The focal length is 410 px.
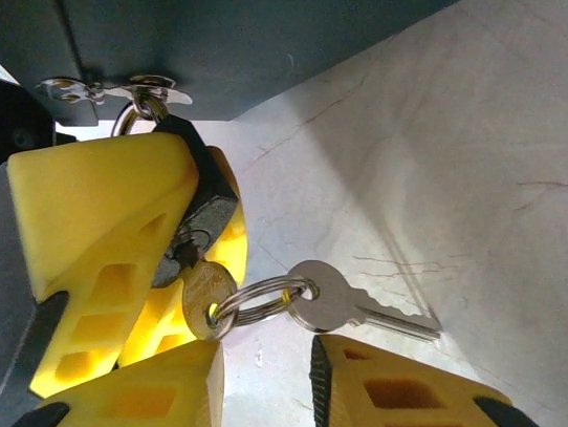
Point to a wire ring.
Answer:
(258, 301)

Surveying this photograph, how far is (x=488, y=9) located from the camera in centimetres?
8.5

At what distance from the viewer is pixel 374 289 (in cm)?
12.0

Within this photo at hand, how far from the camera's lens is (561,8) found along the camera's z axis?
0.07m

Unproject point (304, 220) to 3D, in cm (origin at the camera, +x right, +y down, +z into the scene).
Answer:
(0.7, 0.3, 14.8)

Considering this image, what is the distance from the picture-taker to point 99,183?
82 mm

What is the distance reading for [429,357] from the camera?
0.345 feet

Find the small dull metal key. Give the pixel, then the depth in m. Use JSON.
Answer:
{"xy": [205, 301], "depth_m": 0.097}

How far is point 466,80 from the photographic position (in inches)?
3.57

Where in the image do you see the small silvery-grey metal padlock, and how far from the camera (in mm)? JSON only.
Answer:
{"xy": [205, 199], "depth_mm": 88}

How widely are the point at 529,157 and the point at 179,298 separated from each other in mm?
82

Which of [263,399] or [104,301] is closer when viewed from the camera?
[104,301]

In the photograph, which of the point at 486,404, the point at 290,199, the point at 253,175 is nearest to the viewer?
the point at 486,404

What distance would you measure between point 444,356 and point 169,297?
0.223 feet

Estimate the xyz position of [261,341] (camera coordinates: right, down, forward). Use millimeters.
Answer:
(-10, 57, 184)

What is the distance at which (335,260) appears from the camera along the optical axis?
0.442ft

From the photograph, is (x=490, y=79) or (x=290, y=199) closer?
(x=490, y=79)

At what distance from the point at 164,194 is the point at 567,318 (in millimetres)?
79

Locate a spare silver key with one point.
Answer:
(355, 308)

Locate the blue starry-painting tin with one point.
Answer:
(298,13)

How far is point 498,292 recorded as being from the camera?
3.48 inches
